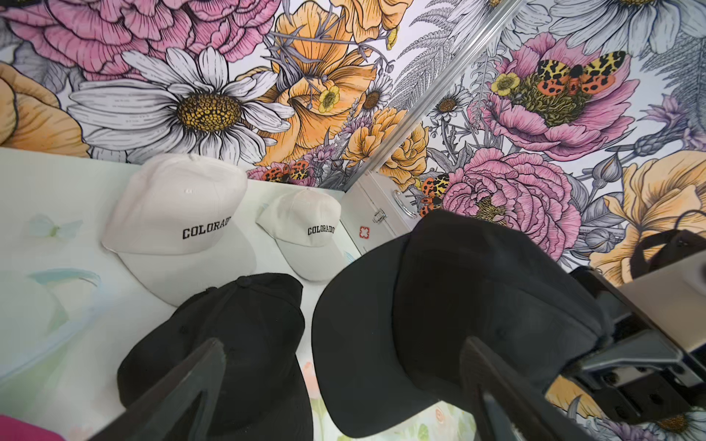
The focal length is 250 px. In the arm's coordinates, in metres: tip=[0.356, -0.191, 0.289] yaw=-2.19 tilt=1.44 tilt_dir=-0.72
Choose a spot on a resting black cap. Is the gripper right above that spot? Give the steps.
Resting black cap: at (237, 343)
Where the gripper would land: below the picture
Offset right in the picture ≈ 0.009 m
Offset up in the picture ≈ 0.081 m
Picture right, in the arm's axes = (cos(yaw), sin(yaw)) = (cos(-2.19), sin(-2.19)) = (-0.580, -0.814)
Picture up, in the arm's axes = (-sin(yaw), cos(yaw)) = (0.814, -0.580)
Move = offset right × picture right + offset up × picture up = 0.009 × (-0.580, -0.814) + 0.081 × (0.814, -0.580) = (0.061, -0.054) m
Target = tip + move = (0.356, -0.191) + (0.061, -0.054) = (0.417, -0.245) m
Distance to move = √(0.061² + (-0.054)²) = 0.081 m
Lined up (within 0.02 m)? 0.081 ≥ 0.02, so no
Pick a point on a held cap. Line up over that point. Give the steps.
Held cap: at (457, 305)
Where the gripper would land: below the picture
Offset right in the picture ≈ 0.106 m
Offset up in the picture ≈ 0.065 m
Picture right, in the arm's axes = (cos(yaw), sin(yaw)) = (cos(-2.19), sin(-2.19)) = (-0.580, -0.814)
Picture up, in the arm's axes = (-sin(yaw), cos(yaw)) = (0.814, -0.580)
Move = offset right × picture right + offset up × picture up = 0.106 × (-0.580, -0.814) + 0.065 × (0.814, -0.580) = (-0.009, -0.124) m
Target = tip + move = (0.356, -0.191) + (-0.009, -0.124) = (0.347, -0.315) m
Distance to move = √((-0.009)² + (-0.124)²) = 0.124 m
Lined up before moving (within 0.02 m)? 0.124 ≥ 0.02, so no
